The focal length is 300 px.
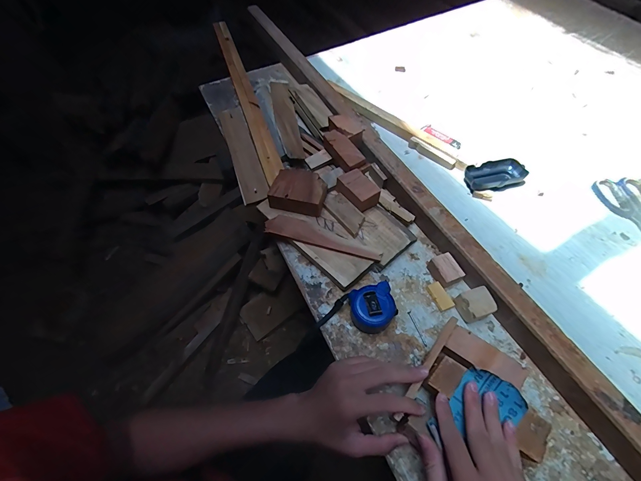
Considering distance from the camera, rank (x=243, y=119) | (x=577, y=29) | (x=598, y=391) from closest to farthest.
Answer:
(x=598, y=391) → (x=243, y=119) → (x=577, y=29)

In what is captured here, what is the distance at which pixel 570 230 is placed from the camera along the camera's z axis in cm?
50.8

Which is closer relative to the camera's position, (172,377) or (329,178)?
(329,178)

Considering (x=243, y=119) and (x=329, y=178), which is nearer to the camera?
(x=329, y=178)

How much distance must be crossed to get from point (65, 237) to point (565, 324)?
5.879ft

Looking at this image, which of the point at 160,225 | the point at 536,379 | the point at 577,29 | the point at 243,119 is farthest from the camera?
the point at 160,225

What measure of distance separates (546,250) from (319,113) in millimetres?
473

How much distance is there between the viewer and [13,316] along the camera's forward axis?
1.271 m

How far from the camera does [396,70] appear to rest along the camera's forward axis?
0.760 meters

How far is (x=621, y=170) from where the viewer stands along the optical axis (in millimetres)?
573

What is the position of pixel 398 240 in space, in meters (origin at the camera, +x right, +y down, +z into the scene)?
(0.125, 0.000, 0.483)

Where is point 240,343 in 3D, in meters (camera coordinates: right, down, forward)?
(-0.302, 0.391, 1.134)

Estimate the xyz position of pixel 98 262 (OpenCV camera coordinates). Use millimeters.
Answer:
(-1009, 102, 1366)

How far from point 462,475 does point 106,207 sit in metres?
1.676

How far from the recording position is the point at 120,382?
3.570 feet

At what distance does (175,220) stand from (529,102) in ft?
4.393

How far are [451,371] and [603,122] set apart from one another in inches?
26.57

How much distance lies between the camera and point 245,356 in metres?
1.126

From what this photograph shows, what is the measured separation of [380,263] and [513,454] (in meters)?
0.261

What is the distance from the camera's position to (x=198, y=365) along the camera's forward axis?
1.112 metres

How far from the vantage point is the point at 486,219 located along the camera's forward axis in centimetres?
52.6

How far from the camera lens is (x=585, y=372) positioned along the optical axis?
349 mm

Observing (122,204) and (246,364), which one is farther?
(122,204)
